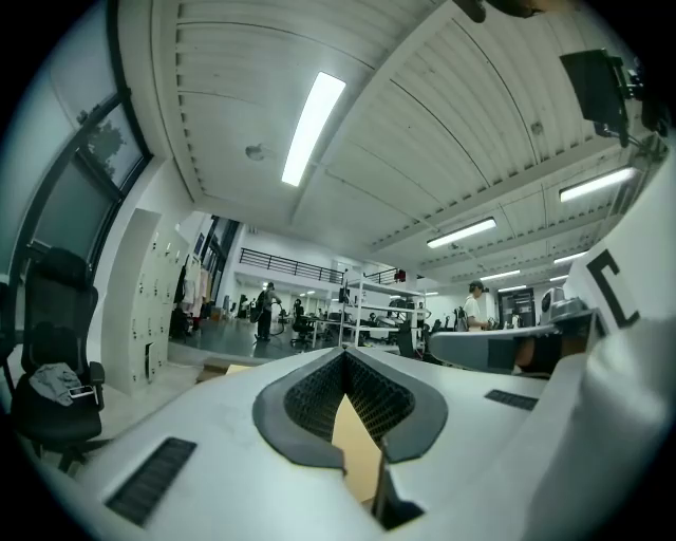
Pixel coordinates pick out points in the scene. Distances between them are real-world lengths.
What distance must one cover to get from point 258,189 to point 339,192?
49.10 inches

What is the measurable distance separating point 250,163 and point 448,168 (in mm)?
2388

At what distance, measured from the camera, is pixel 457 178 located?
151.8cm

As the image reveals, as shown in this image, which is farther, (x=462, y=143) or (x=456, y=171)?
(x=456, y=171)

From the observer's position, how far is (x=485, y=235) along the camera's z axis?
2.434 m

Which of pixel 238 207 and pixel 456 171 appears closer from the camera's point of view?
pixel 456 171

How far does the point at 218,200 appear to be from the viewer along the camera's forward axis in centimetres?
229.5

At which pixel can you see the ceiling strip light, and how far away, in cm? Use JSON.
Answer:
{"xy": [314, 128], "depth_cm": 97.1}

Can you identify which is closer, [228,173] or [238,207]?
[228,173]

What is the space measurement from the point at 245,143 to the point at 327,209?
1.516 m

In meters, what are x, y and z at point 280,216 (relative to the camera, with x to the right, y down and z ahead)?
(-1.123, -1.009, 2.802)

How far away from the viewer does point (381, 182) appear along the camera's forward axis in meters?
1.851

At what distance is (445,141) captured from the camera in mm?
1145

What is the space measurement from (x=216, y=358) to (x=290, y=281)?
354.8 centimetres

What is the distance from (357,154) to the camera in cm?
151.6

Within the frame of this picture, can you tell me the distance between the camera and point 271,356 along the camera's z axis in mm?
2539

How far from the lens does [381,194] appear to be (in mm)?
2069

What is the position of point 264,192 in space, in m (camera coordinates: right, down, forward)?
(-1.177, -1.198, 2.203)
